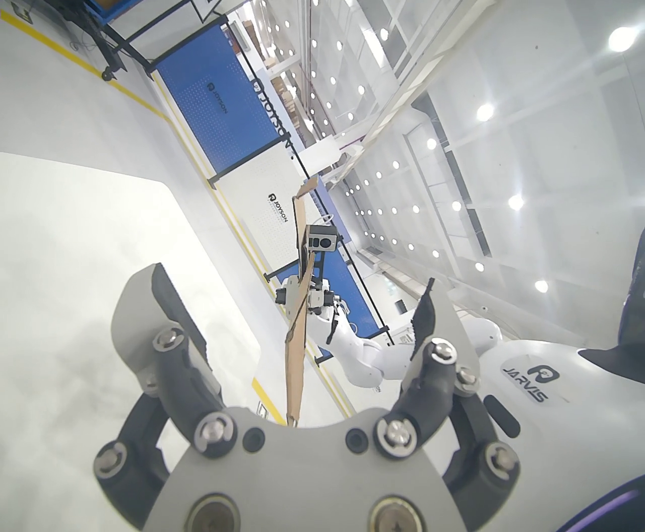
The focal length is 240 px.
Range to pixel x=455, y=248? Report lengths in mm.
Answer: 5883
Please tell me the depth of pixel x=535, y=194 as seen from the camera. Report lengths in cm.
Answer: 367.6
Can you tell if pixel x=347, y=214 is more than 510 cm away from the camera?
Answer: yes
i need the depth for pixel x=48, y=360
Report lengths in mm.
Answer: 246
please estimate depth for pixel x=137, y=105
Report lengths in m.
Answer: 2.040
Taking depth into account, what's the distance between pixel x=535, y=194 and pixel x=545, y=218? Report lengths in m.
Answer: 0.431
